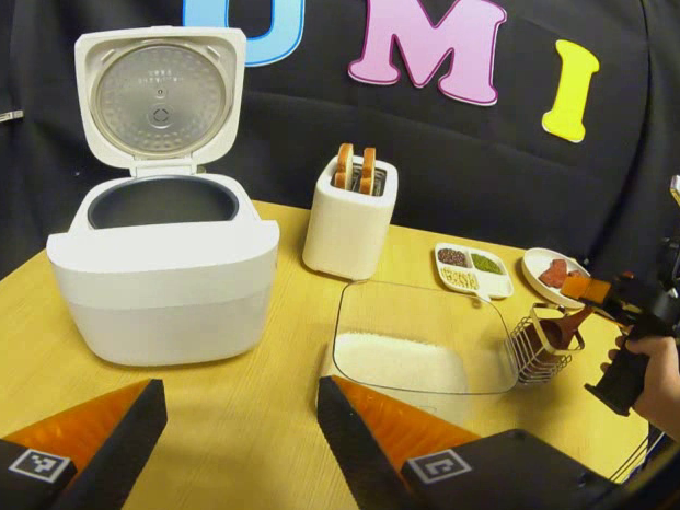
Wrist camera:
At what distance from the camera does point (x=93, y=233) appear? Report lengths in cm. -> 25.6cm.
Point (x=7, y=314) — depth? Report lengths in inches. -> 13.0in.
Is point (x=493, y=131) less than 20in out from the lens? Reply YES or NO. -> NO.
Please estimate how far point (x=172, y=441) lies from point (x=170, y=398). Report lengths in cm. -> 6.2cm.
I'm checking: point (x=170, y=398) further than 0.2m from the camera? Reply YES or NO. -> YES.
